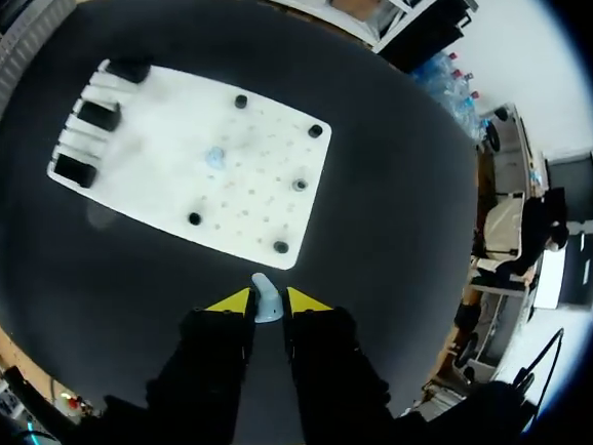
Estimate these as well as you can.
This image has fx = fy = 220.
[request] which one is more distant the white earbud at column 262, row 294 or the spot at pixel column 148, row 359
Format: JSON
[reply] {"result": "spot at pixel column 148, row 359"}
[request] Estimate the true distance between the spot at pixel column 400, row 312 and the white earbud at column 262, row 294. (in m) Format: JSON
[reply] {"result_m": 0.248}
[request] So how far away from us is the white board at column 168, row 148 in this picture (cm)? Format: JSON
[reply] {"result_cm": 16.5}
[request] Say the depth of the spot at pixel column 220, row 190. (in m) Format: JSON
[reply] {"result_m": 0.183}
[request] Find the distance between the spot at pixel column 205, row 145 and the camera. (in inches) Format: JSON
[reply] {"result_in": 7.0}
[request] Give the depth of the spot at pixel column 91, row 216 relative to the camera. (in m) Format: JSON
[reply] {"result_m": 0.144}
